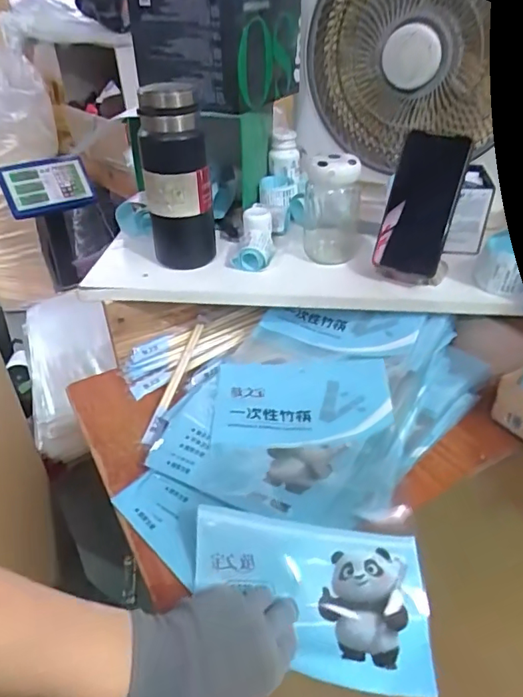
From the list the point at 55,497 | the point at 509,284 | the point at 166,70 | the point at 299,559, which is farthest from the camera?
the point at 55,497

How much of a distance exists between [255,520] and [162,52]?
0.612 m

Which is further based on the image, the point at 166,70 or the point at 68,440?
the point at 68,440

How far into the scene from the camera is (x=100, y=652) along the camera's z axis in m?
0.319

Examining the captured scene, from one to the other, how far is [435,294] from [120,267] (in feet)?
1.341

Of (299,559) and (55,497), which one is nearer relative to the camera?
(299,559)

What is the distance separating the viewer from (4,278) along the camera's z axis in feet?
5.448

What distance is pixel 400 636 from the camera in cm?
41.6

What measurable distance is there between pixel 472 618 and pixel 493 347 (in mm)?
332

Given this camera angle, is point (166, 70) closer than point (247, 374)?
No

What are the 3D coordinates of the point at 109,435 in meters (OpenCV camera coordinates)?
(-0.180, 0.104, 0.608)

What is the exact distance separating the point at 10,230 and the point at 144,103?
1223mm

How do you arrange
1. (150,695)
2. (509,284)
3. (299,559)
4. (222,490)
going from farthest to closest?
(509,284) → (222,490) → (299,559) → (150,695)

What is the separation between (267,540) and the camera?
456 millimetres

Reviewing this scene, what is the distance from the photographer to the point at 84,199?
154.5cm

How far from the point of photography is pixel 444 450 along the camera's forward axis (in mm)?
580

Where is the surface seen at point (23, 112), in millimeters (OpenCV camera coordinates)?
(-673, -667, 1449)

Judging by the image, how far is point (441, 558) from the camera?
0.563 meters

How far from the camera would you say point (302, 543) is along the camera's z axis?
0.452 meters

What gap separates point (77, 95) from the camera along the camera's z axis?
1.508 m

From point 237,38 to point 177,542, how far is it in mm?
584

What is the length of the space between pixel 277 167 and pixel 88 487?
2.235ft

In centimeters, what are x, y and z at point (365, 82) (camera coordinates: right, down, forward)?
(16.1, -41.0, 79.1)
